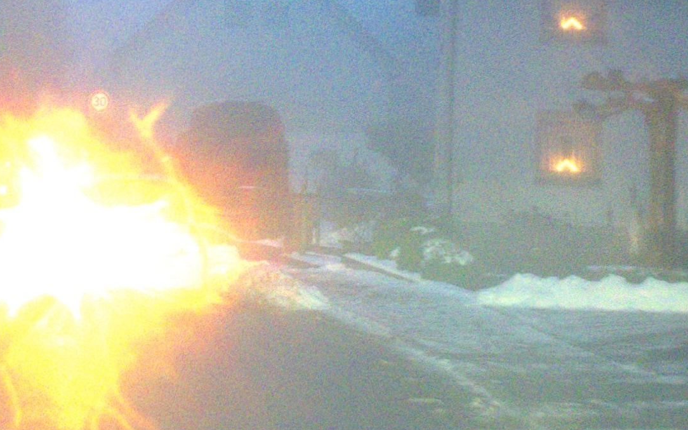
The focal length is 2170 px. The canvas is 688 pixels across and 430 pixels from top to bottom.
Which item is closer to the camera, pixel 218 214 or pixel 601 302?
pixel 218 214

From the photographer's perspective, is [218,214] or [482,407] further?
[218,214]

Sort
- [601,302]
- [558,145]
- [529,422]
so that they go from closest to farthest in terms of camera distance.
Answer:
[529,422]
[601,302]
[558,145]

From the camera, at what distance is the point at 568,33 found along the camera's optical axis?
42219 millimetres

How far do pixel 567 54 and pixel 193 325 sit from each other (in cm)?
2248

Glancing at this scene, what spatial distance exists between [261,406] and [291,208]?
26.3 metres

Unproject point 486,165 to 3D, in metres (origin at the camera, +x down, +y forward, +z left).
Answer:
(-0.94, 42.16, -2.75)

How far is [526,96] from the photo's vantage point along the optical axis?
1659 inches

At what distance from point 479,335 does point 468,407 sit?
232 inches

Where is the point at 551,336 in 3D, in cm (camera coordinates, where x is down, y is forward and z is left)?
(107, 1942, -185)

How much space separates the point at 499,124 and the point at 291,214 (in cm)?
481

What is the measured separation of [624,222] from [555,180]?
1.55 metres

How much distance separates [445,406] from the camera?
1401cm

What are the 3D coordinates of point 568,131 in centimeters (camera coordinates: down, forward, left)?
(-160, 4246, -436)

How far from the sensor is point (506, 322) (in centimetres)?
2069

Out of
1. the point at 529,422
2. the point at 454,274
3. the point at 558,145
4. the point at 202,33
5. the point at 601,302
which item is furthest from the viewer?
the point at 202,33

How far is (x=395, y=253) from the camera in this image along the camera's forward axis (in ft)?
101

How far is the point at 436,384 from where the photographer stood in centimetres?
1538

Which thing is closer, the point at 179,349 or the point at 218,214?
the point at 179,349

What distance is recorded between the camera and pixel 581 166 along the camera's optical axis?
1664 inches

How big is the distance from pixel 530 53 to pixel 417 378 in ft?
88.8

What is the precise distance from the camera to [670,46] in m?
42.1

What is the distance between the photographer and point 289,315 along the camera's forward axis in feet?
73.5
